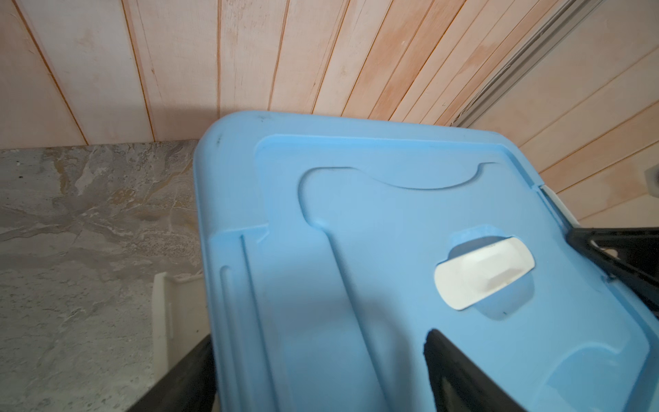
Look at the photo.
### Compare the spot at pixel (x=205, y=62) with the spot at pixel (x=470, y=396): which one is closer to the camera?
The spot at pixel (x=470, y=396)

### Tell me how far into the scene the spot at pixel (x=382, y=191) sits, measured from the camera. A rough figure will do.
Roughly 15 centimeters

### Is it the case that the spot at pixel (x=349, y=208) is closer to the camera than the spot at pixel (x=549, y=32)? (Y/N)
Y

### Which sits in front relative to the camera, the spot at pixel (x=406, y=228) or the spot at pixel (x=459, y=57)?
The spot at pixel (x=406, y=228)

